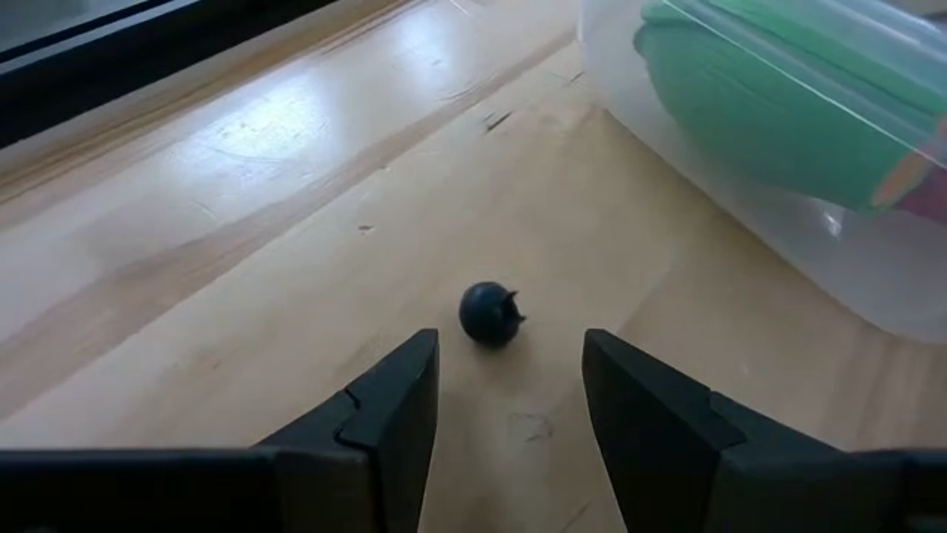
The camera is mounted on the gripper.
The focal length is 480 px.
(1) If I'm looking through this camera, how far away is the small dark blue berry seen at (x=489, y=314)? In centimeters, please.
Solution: 11.9 cm.
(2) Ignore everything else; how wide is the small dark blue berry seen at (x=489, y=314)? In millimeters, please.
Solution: 16 mm.
